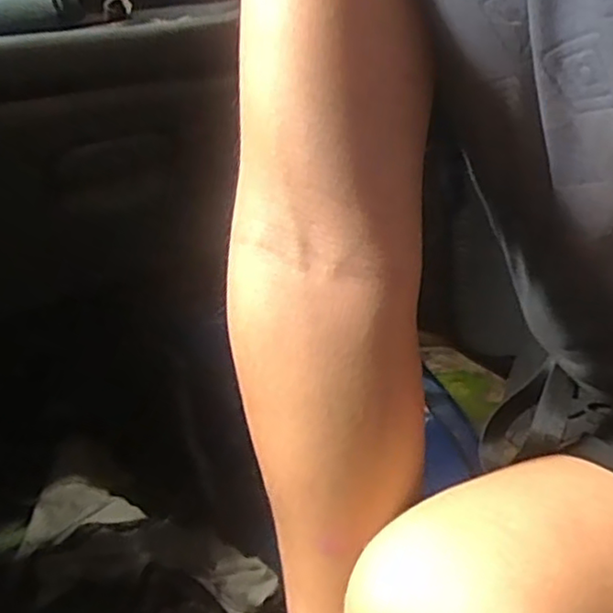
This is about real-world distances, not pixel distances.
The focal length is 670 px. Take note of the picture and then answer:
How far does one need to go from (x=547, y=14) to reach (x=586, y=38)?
0.01 metres

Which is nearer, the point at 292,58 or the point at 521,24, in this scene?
the point at 521,24

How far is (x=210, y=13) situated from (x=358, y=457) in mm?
353

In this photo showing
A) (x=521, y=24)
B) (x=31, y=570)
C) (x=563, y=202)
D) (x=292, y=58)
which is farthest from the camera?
(x=31, y=570)

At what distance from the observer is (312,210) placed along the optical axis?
0.878 feet

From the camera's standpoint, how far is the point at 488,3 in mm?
225

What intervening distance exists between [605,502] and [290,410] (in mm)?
132

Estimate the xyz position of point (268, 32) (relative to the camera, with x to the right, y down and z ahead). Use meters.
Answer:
(-0.014, -0.104, 0.256)

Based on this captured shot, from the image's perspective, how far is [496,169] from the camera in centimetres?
31.2

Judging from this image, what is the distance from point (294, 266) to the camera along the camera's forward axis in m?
0.28

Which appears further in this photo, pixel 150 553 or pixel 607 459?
pixel 150 553

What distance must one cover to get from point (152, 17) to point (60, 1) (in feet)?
0.23

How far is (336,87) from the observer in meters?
0.25

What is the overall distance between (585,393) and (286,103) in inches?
14.68

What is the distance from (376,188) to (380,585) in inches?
6.12

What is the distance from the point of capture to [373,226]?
267 mm

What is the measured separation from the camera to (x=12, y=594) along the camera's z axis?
2.254 ft

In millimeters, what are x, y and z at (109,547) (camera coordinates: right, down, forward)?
(-215, 264, 750)

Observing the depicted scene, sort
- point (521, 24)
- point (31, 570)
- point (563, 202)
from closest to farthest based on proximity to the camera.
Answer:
point (521, 24) → point (563, 202) → point (31, 570)

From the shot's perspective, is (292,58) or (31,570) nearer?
(292,58)

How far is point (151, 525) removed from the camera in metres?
0.79

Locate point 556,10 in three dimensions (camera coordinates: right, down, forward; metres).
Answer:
(0.080, -0.094, 0.210)

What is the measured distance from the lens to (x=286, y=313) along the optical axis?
0.28m
